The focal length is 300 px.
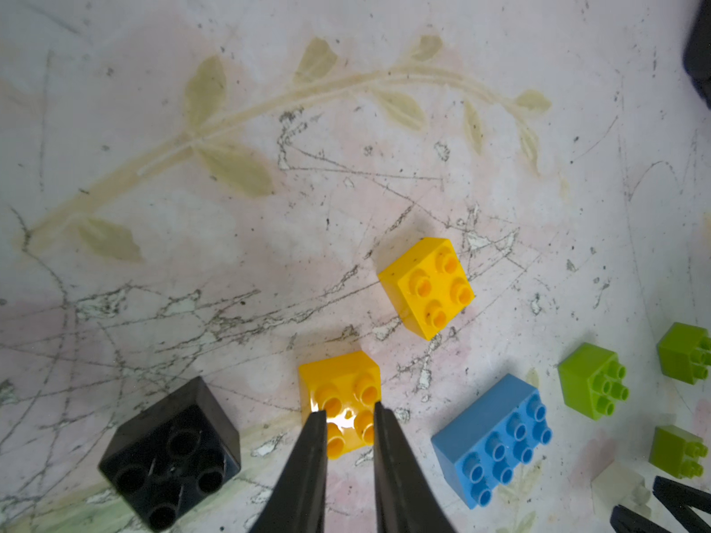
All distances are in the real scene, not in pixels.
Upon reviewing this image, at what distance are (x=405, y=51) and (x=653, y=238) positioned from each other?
242mm

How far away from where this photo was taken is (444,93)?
0.479ft

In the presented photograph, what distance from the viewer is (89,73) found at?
0.305 ft

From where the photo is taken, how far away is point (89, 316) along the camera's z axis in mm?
100

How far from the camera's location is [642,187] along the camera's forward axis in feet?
0.73

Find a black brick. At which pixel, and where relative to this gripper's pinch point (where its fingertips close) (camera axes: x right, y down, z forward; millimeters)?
[171, 448], offset (-57, 5, -2)

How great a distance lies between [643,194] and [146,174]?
1.020 feet

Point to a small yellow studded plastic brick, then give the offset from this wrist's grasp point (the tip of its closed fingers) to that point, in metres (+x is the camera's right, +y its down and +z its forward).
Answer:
(340,373), offset (-0.005, -0.008, 0.026)

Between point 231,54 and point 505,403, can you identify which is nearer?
point 231,54

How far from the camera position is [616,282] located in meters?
0.22

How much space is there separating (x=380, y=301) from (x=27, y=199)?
0.13 m

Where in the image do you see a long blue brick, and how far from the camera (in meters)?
(491, 439), 0.159 meters

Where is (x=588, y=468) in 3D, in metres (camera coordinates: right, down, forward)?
(0.179, 0.145, 0.234)

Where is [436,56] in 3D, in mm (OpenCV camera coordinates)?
(39, -95, 142)

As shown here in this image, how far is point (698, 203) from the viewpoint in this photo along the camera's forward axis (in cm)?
25.6

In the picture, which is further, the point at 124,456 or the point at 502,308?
the point at 502,308

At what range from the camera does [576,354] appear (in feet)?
0.68

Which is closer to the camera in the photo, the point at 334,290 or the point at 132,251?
the point at 132,251

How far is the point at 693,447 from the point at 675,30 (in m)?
0.31

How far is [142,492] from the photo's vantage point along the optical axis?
9.4 cm
